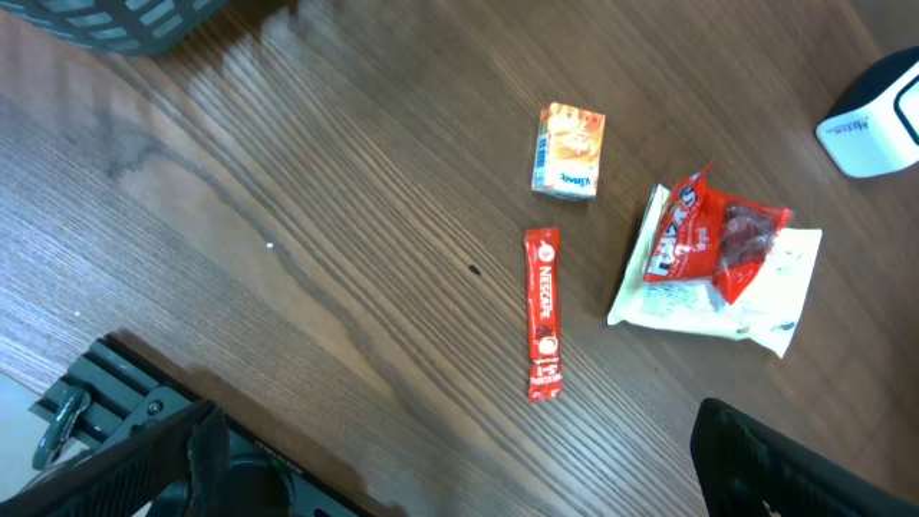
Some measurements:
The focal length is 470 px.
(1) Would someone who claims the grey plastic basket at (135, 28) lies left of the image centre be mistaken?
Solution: no
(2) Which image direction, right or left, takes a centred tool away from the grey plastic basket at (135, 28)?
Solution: right
